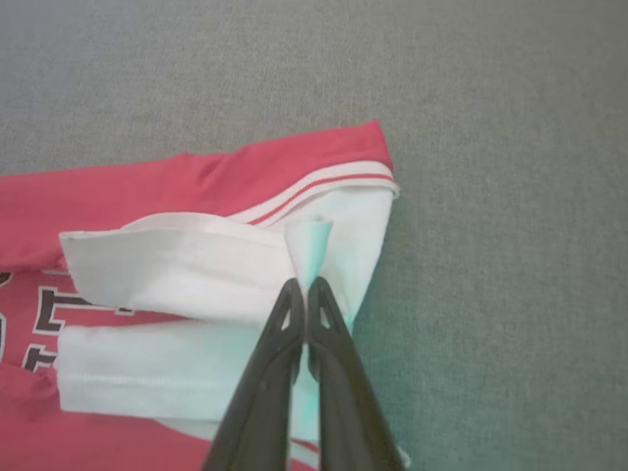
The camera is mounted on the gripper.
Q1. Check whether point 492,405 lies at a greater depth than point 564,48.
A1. nope

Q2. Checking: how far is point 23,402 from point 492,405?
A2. 22.9 cm

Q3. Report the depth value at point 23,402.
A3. 14.6 cm

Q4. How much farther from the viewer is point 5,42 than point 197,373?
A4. 13.4 cm

